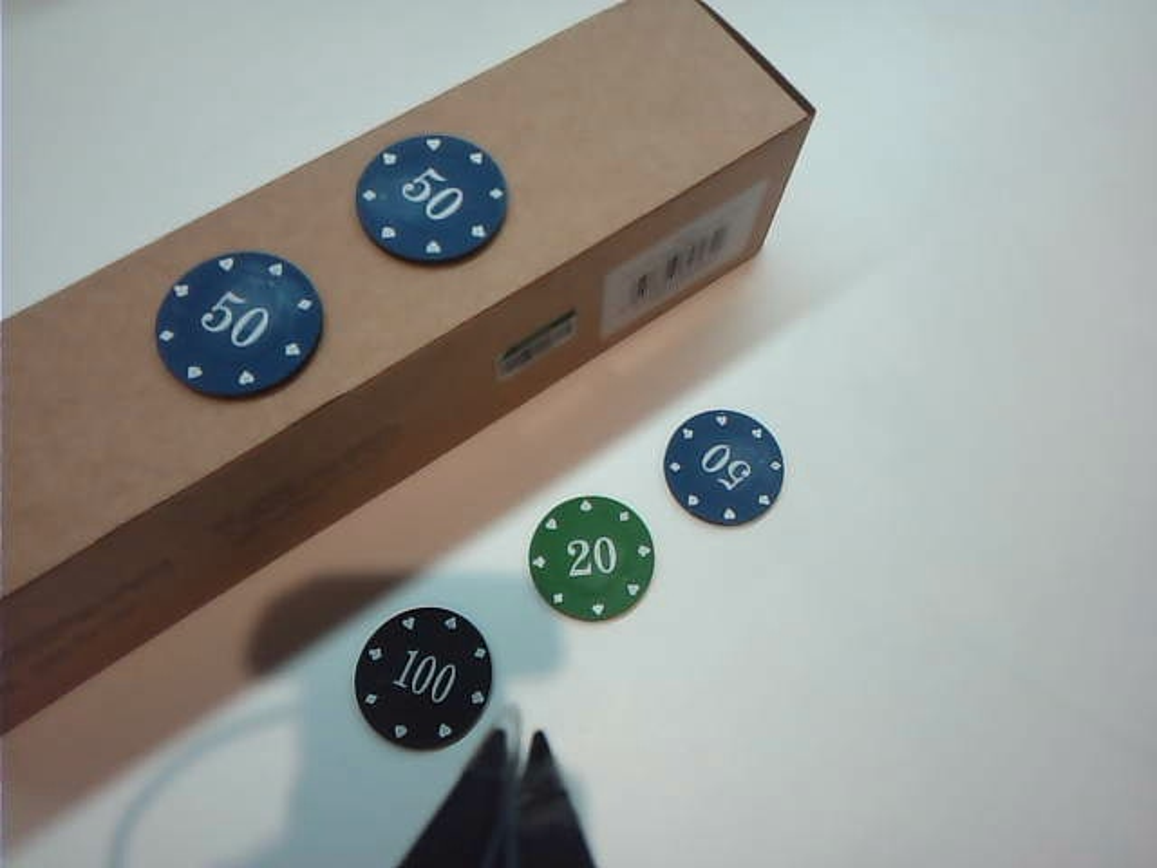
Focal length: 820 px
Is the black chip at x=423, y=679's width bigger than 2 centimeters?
yes
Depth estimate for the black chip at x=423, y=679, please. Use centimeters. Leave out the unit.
23.9
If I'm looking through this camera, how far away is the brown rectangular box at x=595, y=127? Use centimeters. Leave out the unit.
22.7
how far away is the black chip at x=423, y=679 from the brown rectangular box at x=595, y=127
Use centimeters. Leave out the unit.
16.4
